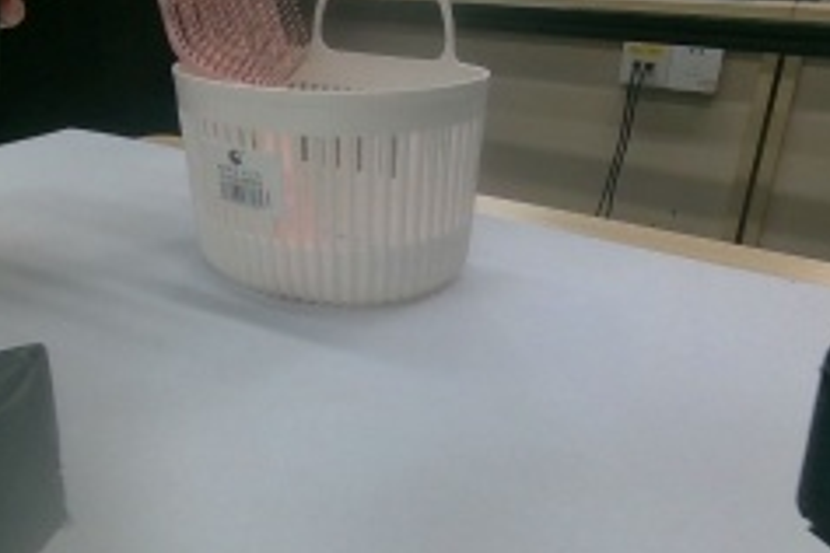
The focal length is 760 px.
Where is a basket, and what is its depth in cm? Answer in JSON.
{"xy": [330, 159], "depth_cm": 32.2}
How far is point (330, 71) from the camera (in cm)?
42.7
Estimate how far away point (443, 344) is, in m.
0.329
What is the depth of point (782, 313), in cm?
35.7
